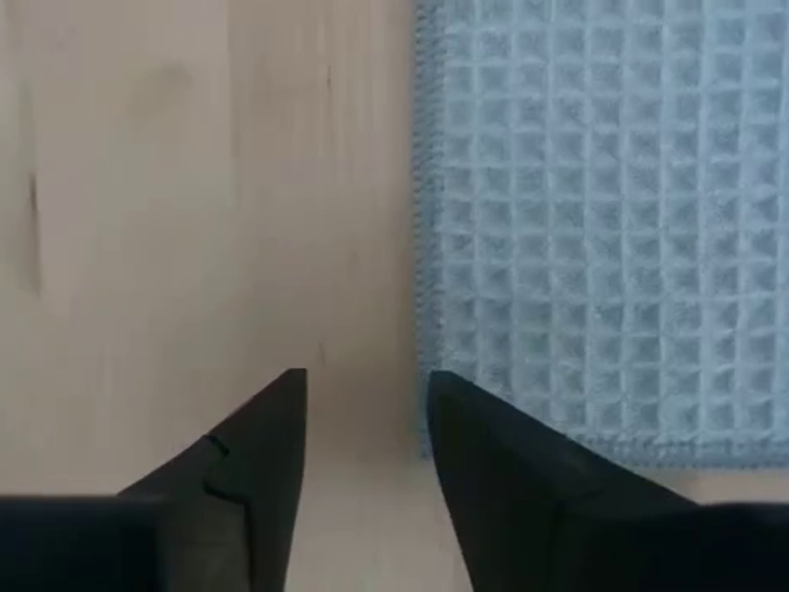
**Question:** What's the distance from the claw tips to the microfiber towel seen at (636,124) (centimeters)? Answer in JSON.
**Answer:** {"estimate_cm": 7.5}

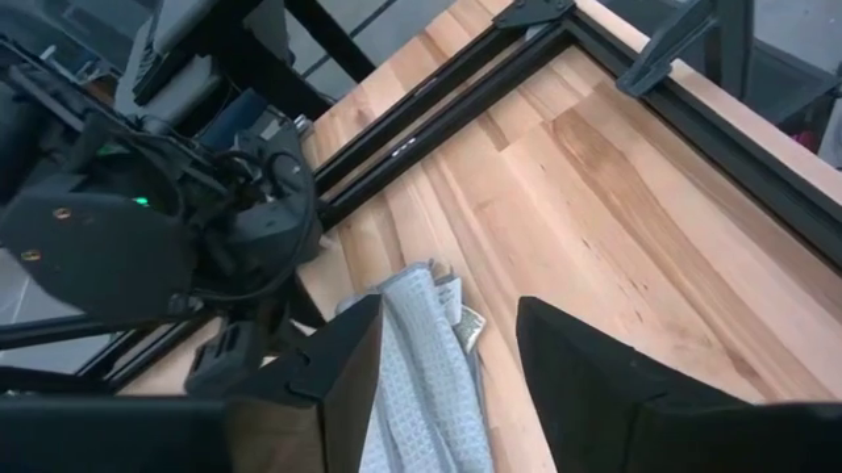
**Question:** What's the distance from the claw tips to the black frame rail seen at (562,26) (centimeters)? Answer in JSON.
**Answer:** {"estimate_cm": 36.1}

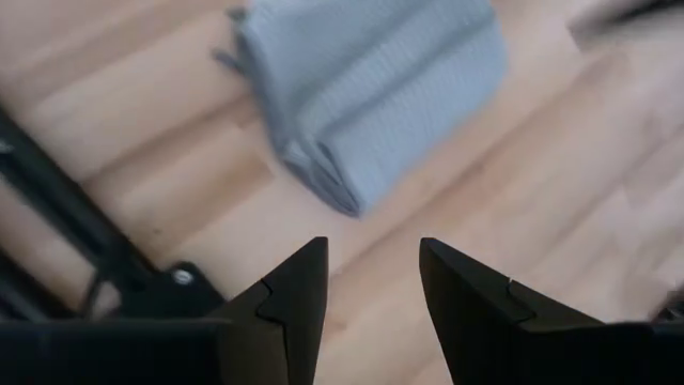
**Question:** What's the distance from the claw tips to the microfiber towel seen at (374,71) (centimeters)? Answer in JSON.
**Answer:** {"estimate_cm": 19.2}

